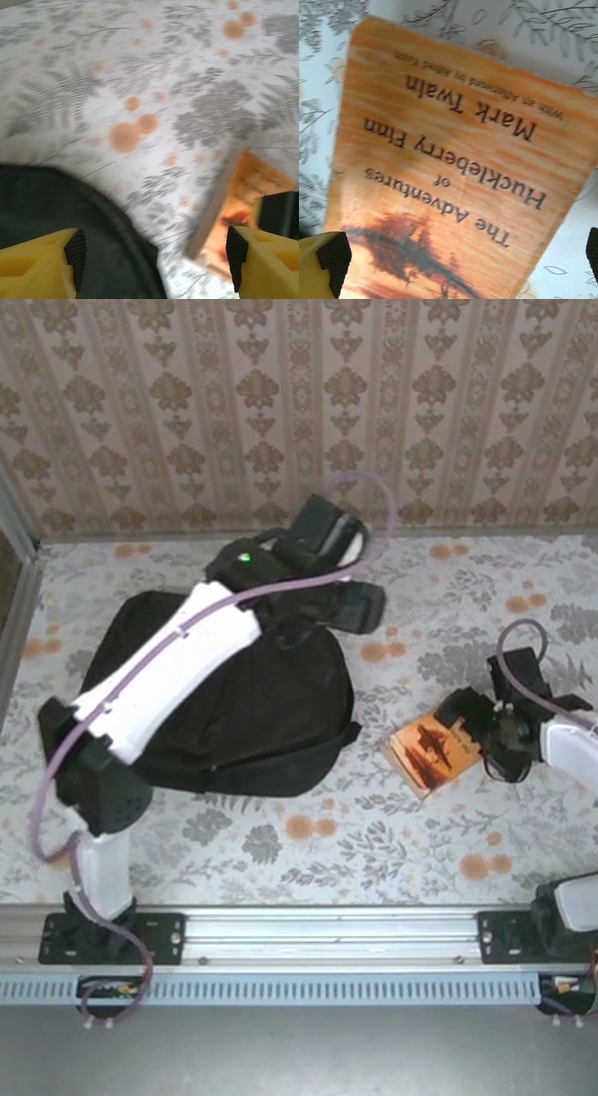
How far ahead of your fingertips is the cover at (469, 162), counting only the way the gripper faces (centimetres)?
1.9
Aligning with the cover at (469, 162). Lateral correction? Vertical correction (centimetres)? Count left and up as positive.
(-0.1, 2.5)
